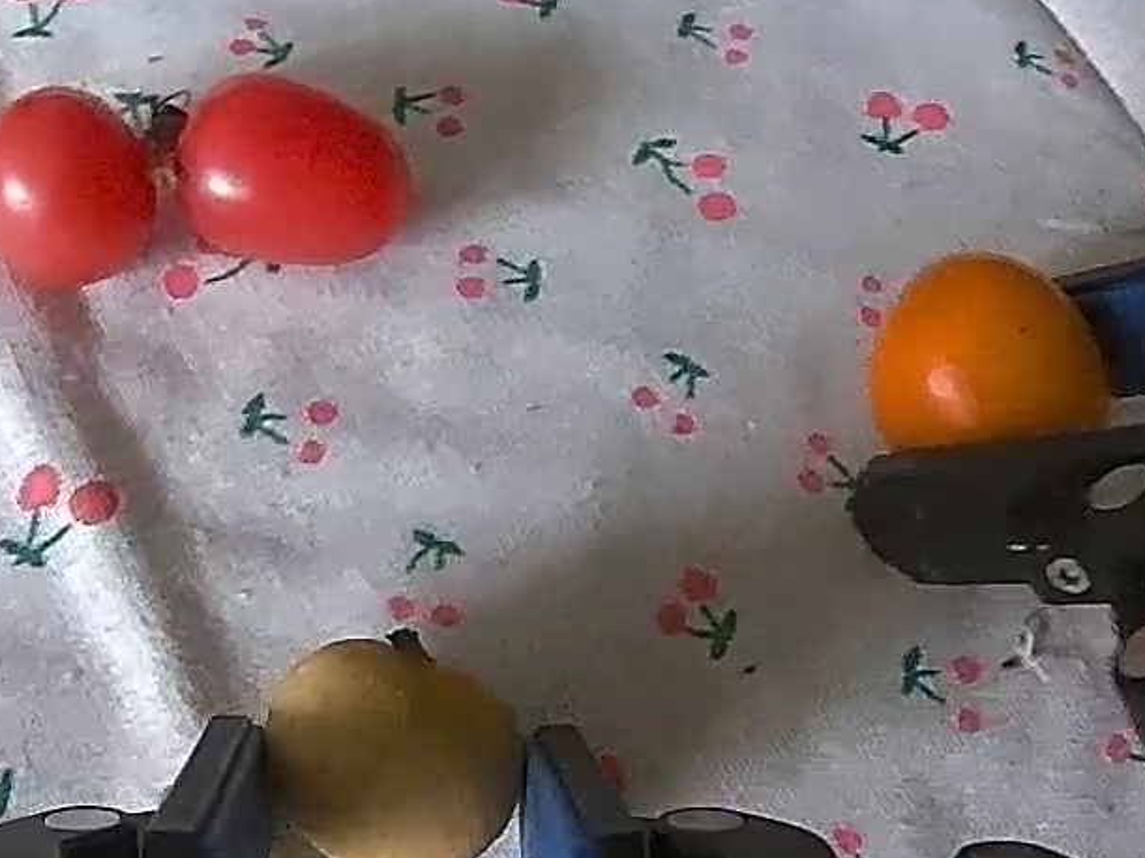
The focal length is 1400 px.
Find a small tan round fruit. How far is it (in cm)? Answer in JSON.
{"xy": [390, 761], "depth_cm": 13.8}
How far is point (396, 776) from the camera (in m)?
0.137
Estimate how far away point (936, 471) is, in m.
0.159
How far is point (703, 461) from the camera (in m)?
0.191
